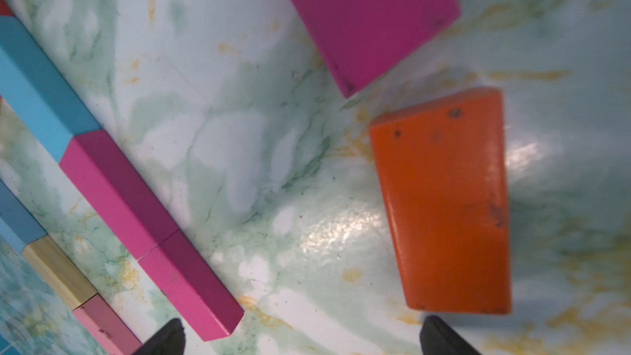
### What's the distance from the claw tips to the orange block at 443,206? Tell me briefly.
approx 7 cm

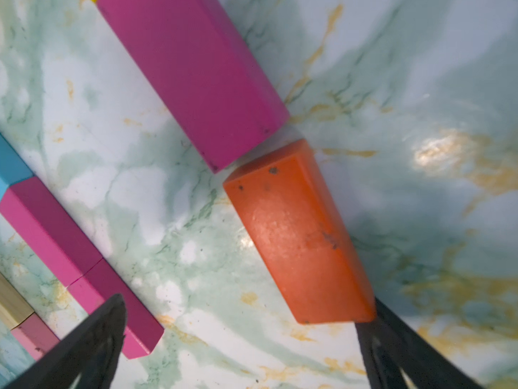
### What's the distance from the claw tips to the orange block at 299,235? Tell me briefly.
approx 4 cm

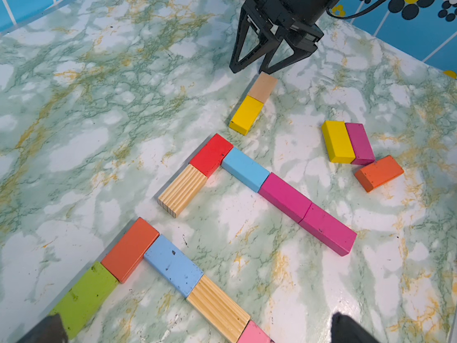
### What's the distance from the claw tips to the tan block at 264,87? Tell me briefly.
approx 40 cm

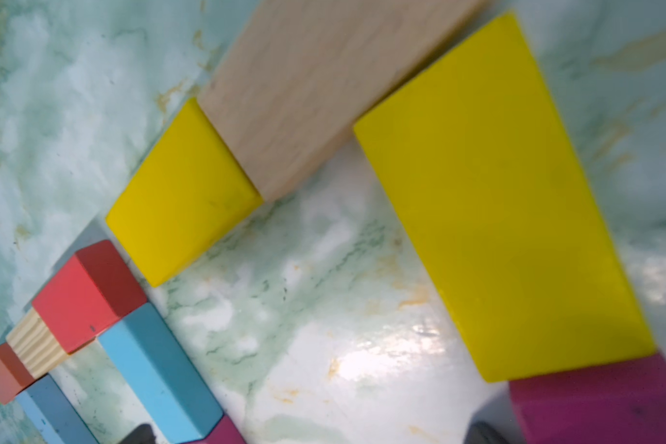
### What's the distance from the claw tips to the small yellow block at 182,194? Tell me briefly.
approx 8 cm

